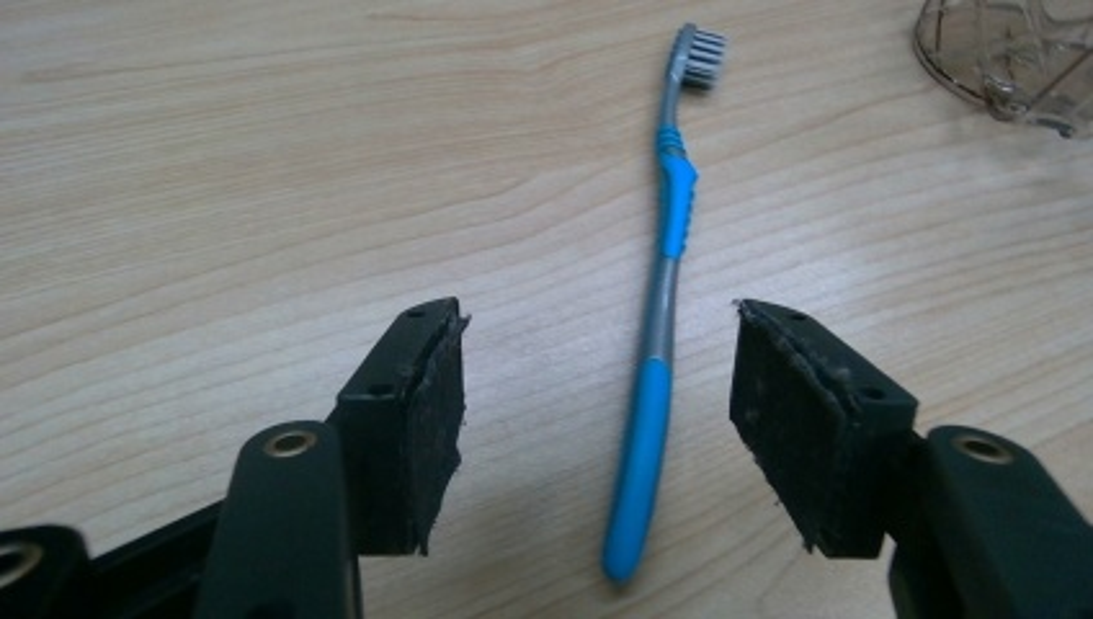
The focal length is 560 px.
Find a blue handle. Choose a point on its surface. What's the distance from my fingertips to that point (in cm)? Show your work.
Where the fingertips would meet: pixel (594, 347), depth ≈ 11.4 cm
Blue handle: pixel (643, 447), depth ≈ 12.7 cm
Ahead = object depth − fingertip depth = 12.7 − 11.4 = 1.3 cm
Right of the fingertips ≈ 1.2 cm
Down from the fingertips ≈ 2.4 cm
Distance = √(ahead² + right² + down²) = √(1.3² + 1.2² + 2.4²) = 3.0 cm
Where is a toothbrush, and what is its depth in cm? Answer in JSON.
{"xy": [697, 58], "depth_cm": 19.3}
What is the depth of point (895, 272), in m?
0.162
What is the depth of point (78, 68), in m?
0.194
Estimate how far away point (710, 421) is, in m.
0.139
